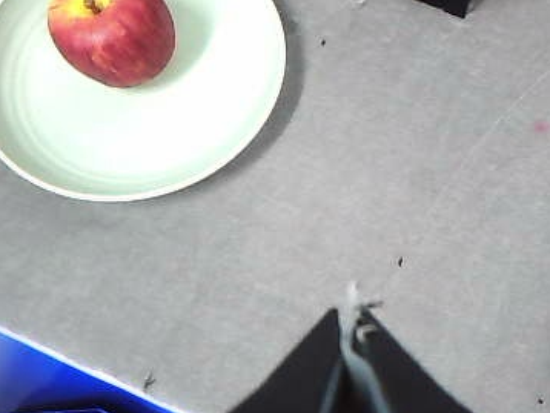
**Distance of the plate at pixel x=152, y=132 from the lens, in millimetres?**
Looks like 458 mm.

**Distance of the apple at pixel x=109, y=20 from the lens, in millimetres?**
Looks like 414 mm.

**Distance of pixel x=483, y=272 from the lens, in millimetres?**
Looks like 415 mm.

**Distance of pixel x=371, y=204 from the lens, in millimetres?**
Looks like 436 mm.

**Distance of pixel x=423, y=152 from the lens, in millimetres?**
Looks like 444 mm.

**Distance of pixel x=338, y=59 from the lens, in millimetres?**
Looks like 473 mm.

